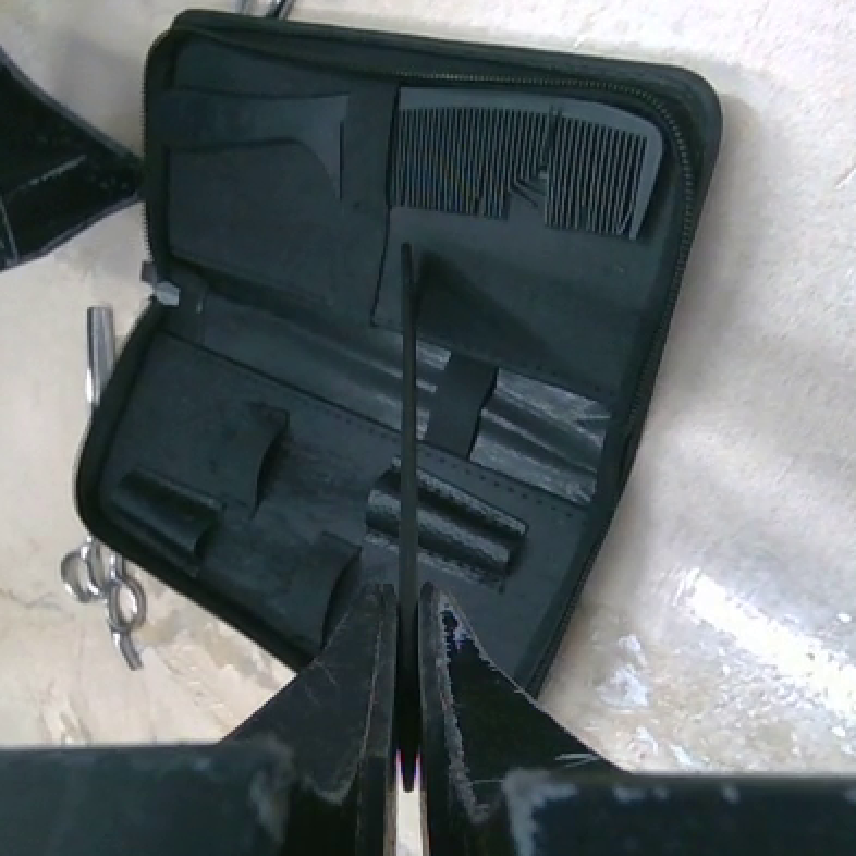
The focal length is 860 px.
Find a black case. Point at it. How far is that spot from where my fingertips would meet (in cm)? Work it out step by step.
Where the fingertips would meet: pixel (410, 600), depth ≈ 14.9 cm
Black case: pixel (539, 179), depth ≈ 24.6 cm
Forward = object depth - fingertip depth = 24.6 - 14.9 = 9.7 cm
Right of the fingertips ≈ 3.6 cm
Down from the fingertips ≈ -10.9 cm
Straight-line distance = √(forward² + right² + down²) = √(9.7² + 3.6² + (-10.9)²) = 15.0 cm
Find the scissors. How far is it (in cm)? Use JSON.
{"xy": [277, 9], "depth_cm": 30.9}
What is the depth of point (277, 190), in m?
0.303
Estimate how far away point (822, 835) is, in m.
0.032
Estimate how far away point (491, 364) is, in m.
0.270
